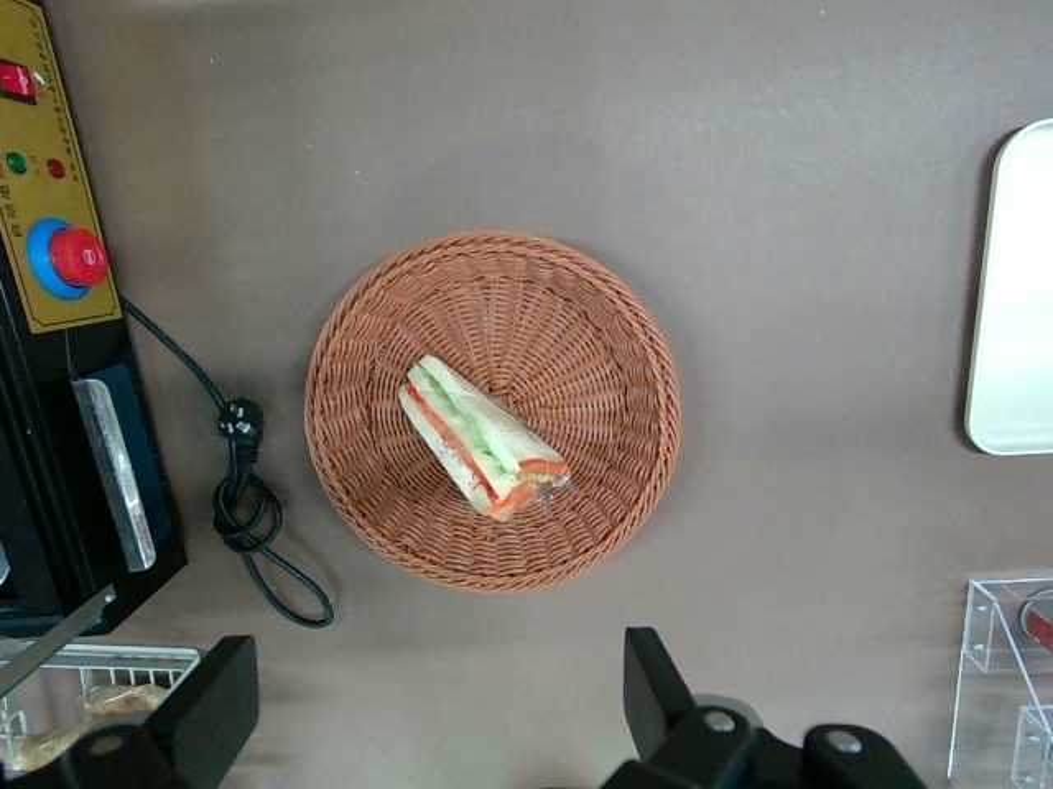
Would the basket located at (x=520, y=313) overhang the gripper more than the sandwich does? yes
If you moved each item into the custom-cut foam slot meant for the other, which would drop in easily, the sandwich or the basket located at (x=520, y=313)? the sandwich
